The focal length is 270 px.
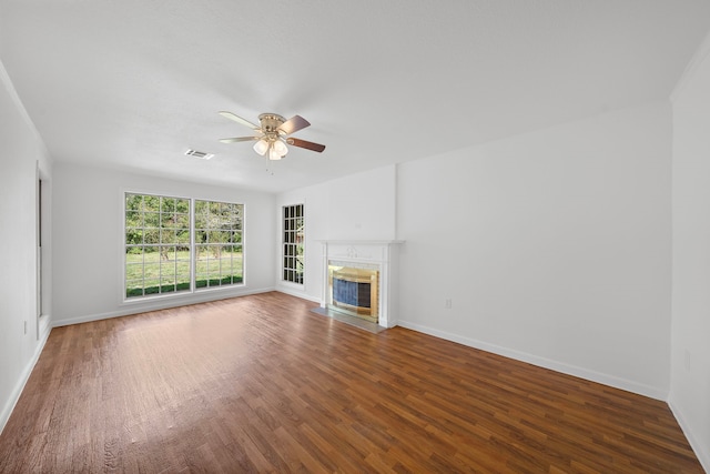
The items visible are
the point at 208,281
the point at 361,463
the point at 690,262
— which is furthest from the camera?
the point at 208,281

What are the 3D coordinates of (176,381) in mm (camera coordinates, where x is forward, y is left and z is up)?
(2562, 1704, -1380)

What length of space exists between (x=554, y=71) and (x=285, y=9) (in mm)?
1831

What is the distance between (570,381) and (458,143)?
9.14ft

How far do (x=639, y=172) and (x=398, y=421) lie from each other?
118 inches

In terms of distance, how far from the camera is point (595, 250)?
8.50 feet

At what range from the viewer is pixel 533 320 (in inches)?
116

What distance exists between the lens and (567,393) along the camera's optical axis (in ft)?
7.83

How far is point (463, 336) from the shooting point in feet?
11.5

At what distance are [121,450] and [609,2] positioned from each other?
3792 millimetres

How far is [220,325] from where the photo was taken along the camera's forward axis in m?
4.15

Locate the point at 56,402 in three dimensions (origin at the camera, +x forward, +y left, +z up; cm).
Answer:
(222, 247, -137)

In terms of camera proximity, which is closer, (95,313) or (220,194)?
(95,313)

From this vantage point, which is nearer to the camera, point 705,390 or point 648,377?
point 705,390

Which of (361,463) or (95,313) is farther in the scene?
(95,313)

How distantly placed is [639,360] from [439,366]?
1.72 meters

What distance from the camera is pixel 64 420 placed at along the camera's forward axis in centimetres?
201

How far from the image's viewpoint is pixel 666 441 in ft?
6.03

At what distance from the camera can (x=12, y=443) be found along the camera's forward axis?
1775 millimetres

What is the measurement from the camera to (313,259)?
5.93 metres

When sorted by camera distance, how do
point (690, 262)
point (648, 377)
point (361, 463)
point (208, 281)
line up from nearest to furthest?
point (361, 463) < point (690, 262) < point (648, 377) < point (208, 281)

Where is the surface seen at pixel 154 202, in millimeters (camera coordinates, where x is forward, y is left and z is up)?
(5215, 3899, 670)

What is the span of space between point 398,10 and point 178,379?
3.44 meters
